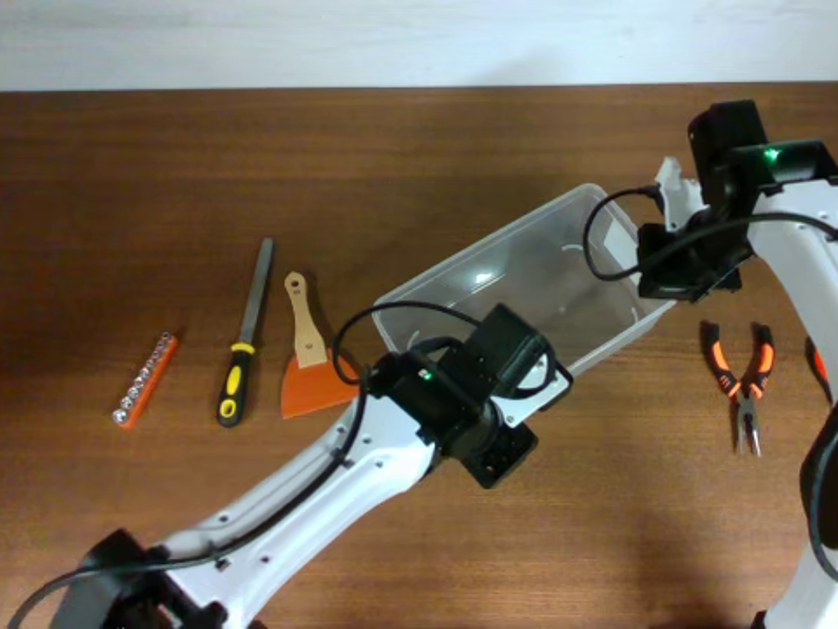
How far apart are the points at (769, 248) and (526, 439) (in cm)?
26.6
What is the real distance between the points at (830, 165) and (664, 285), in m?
0.20
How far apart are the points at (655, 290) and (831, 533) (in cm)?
30.3
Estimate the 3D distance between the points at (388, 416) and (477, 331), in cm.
12.0
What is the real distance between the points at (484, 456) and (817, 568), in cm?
28.6
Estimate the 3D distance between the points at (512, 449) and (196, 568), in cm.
33.9
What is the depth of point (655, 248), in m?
0.77
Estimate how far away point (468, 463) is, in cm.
72.1
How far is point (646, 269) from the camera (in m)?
0.76
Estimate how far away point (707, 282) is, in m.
0.77
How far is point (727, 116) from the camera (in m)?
0.69
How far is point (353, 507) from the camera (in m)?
0.49
